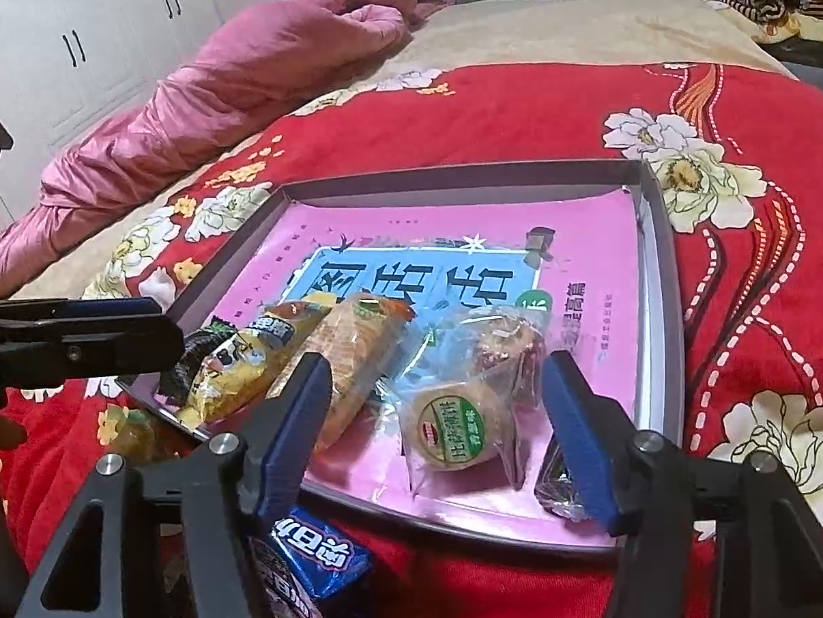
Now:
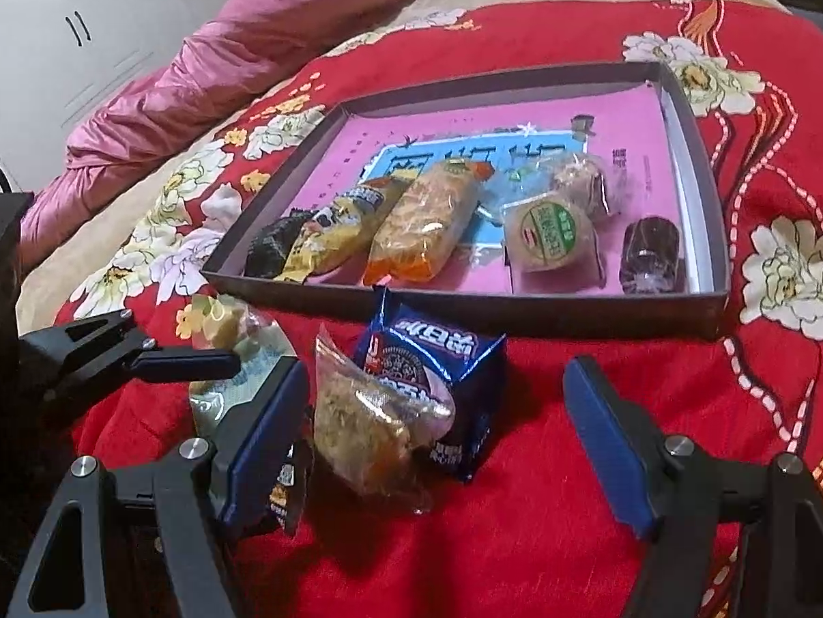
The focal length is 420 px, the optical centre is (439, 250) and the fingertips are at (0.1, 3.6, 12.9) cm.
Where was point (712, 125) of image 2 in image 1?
[698, 249]
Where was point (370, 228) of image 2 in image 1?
[278, 365]
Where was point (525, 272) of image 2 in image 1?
[425, 468]
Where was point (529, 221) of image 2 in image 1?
[430, 414]
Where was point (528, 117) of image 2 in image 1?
[478, 225]
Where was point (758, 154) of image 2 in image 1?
[751, 299]
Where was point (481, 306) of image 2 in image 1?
[365, 509]
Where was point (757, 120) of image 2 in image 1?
[755, 241]
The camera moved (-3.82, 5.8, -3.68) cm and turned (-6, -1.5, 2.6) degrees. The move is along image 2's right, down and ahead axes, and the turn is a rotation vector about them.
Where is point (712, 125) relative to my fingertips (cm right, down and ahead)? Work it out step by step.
Match in image 1: (698, 249)
Lens distortion: too large to triangulate
Estimated depth ~ 23.8 cm
Right of the camera ~ 19.0 cm
Down from the camera ~ -8.7 cm
From the fingertips = (right, down, depth) - fingertips = (19.0, -8.7, 23.8) - (0.1, 3.6, 12.9) = (18.9, -12.3, 10.9) cm
Would closing now pinch that exact spot? no
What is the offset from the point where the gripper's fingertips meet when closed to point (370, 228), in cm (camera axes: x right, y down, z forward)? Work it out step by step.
Match in image 1: (278, 365)
Lens distortion: too large to triangulate
Estimated depth ~ 25.7 cm
Right of the camera = (x - centre x) * depth / focal length = (370 - 439) * 25.7 / 420 = -4.2 cm
Down from the camera = (y - centre y) * depth / focal length = (228 - 250) * 25.7 / 420 = -1.3 cm
From the fingertips = (right, down, depth) - fingertips = (-4.2, -1.3, 25.7) - (0.1, 3.6, 12.9) = (-4.3, -4.9, 12.8) cm
Would closing now pinch that exact spot? no
